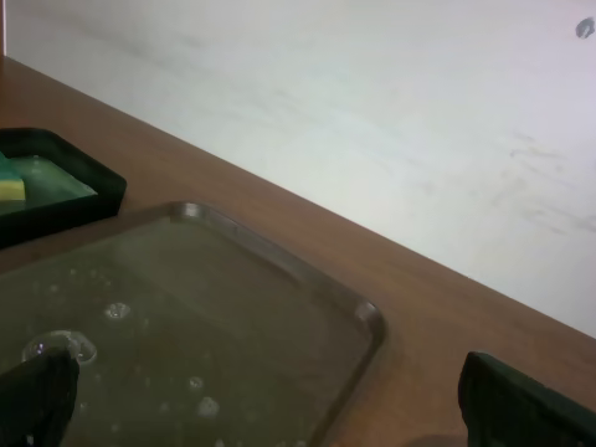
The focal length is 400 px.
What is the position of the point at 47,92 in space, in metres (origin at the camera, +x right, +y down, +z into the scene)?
(-0.495, -0.260, 0.754)

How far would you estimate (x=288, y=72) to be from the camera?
24.93 inches

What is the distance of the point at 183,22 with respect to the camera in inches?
26.87

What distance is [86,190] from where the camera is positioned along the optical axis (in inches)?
18.61

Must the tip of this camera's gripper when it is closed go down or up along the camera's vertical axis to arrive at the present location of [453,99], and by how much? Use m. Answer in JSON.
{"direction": "up", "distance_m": 0.200}

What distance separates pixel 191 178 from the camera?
0.615 metres

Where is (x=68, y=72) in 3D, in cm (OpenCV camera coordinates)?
(-49.2, -32.5, 82.3)

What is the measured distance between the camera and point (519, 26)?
50.4 centimetres

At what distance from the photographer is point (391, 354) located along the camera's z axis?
40.3cm

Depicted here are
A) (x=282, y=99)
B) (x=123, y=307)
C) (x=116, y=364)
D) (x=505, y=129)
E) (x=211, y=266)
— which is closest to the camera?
(x=116, y=364)

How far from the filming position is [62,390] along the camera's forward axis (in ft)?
0.280

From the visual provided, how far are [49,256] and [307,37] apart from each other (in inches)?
18.41

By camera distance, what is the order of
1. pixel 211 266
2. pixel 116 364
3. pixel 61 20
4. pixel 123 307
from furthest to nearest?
pixel 61 20
pixel 211 266
pixel 123 307
pixel 116 364

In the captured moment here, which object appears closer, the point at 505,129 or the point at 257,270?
the point at 257,270

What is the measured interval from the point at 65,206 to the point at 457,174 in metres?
0.495

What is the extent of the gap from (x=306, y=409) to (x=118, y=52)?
29.26 inches

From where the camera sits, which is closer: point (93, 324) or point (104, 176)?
point (93, 324)

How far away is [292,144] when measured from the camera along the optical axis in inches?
26.15

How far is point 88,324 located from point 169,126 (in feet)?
1.726

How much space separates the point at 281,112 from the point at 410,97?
0.662 feet

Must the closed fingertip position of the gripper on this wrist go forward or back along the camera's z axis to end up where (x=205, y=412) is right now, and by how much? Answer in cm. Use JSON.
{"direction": "forward", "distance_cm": 18.3}

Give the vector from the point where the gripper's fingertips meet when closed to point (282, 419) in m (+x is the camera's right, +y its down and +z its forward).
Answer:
(-0.004, 0.109, 0.201)

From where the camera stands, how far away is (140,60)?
0.740m

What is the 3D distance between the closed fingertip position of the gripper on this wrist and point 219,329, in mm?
273

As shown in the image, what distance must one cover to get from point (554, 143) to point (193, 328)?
0.485m

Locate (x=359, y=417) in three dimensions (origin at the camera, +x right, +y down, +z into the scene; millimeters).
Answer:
(48, 153, 322)

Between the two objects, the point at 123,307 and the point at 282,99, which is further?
the point at 282,99
